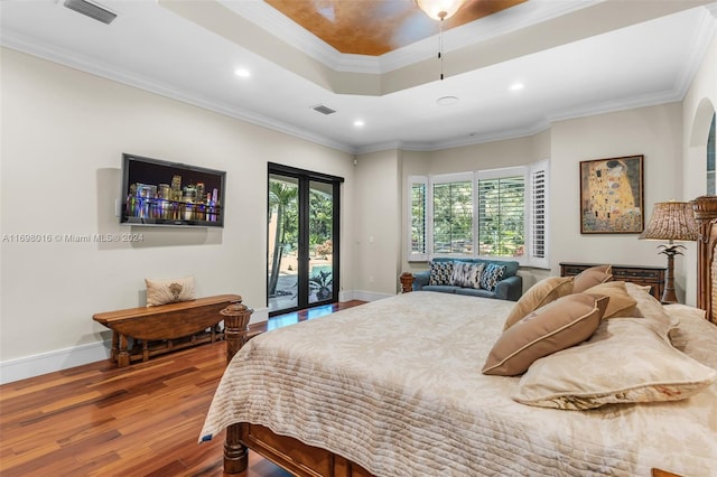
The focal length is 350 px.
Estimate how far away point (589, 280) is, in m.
2.230
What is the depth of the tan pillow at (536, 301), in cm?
182.2
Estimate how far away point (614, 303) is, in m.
1.521
